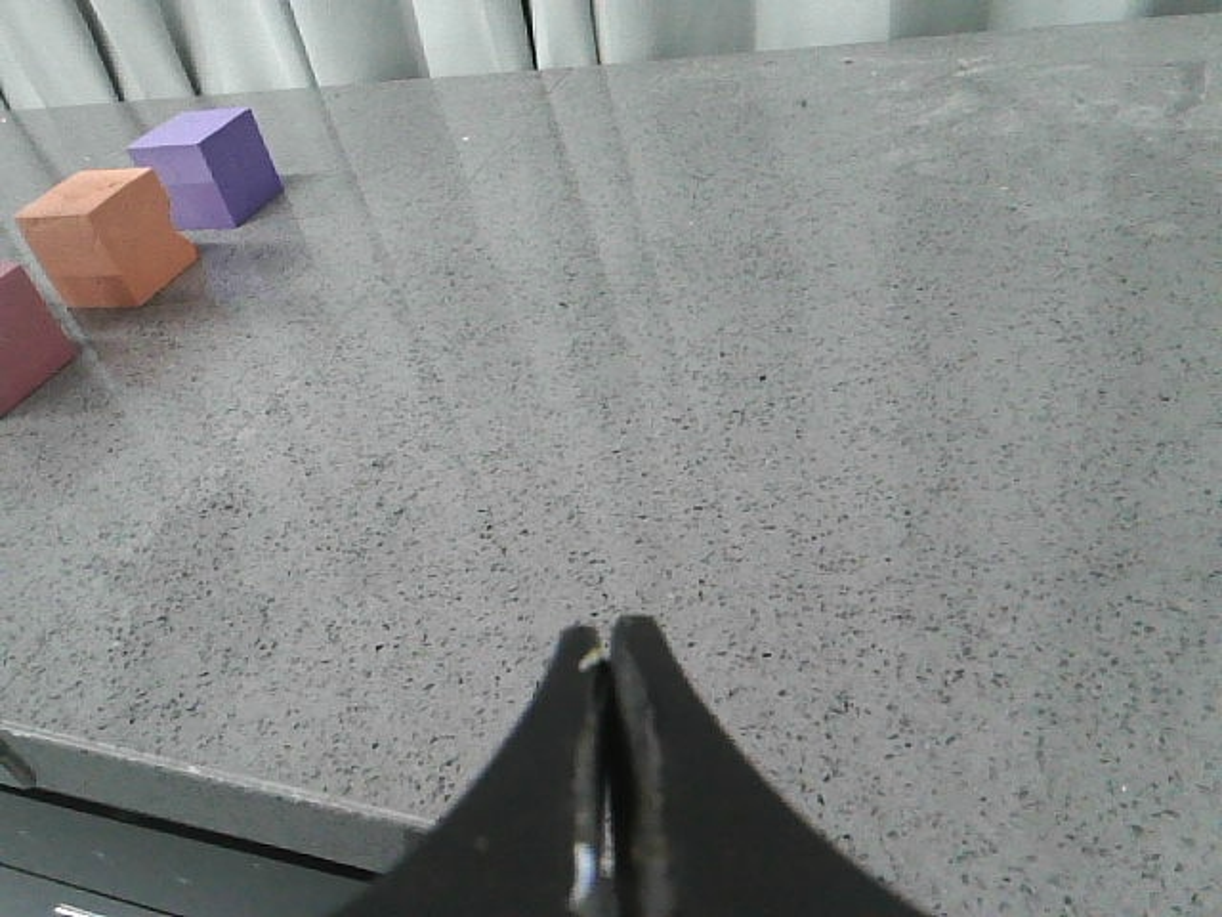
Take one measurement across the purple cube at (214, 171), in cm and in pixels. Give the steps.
Real size: about 8.2 cm
Edges: (179, 115), (244, 218)
Size in pixels = sqrt((244 - 179)^2 + (218 - 115)^2) = 122 px
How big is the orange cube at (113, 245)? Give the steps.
Real size: about 9.0 cm
Edges: (71, 176), (147, 299)
Size in pixels = sqrt((147 - 71)^2 + (299 - 176)^2) = 145 px
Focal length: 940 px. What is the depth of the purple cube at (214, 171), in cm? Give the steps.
Depth = focal length * real size / size in pixels = 940 * 8.2 / 122 = 63.2 cm
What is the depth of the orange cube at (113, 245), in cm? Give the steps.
Depth = focal length * real size / size in pixels = 940 * 9.0 / 145 = 58.3 cm
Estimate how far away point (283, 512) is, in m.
0.392
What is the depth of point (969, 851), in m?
0.237
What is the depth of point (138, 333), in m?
0.541
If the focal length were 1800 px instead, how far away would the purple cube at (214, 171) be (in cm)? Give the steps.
Depth = focal length * real size / size in pixels = 1800 * 8.2 / 122 = 121.0 cm
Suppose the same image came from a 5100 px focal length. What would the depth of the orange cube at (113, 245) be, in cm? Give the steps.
Depth = focal length * real size / size in pixels = 5100 * 9.0 / 145 = 316.6 cm
